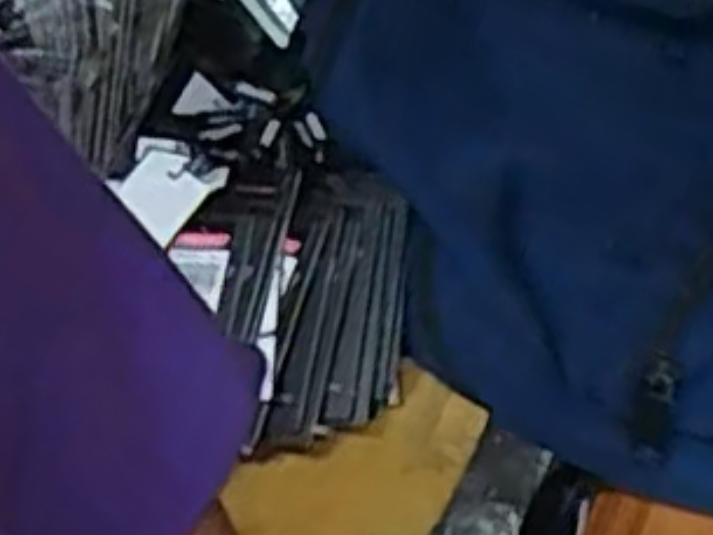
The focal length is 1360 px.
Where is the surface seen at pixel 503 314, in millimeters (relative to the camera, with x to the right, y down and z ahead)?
(67, 21, 622)

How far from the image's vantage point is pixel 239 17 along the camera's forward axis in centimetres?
81.4

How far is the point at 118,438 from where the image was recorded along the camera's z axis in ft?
1.29

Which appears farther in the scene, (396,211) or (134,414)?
(396,211)

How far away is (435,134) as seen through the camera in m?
0.69

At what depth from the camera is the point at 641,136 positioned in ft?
2.28

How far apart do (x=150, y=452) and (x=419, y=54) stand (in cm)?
37.4

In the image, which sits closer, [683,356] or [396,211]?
[683,356]

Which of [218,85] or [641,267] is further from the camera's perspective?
[218,85]

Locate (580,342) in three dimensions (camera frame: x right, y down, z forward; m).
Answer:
(0.099, 0.033, 0.599)

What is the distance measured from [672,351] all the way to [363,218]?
0.17 metres

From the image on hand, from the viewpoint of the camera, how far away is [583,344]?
0.60 m

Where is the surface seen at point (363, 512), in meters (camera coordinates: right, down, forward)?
(0.004, 0.108, 0.608)

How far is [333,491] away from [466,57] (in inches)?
9.60

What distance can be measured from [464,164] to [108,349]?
0.32 metres

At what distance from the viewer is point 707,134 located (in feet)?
2.30

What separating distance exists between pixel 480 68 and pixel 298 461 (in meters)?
0.23

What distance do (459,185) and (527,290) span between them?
6.9 centimetres

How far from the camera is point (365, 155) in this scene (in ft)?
2.22

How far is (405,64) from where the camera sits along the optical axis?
0.72m

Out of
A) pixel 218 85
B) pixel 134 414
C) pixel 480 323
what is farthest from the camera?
pixel 218 85

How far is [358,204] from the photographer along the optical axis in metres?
0.66

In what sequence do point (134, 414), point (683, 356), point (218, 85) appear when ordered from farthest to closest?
point (218, 85), point (683, 356), point (134, 414)
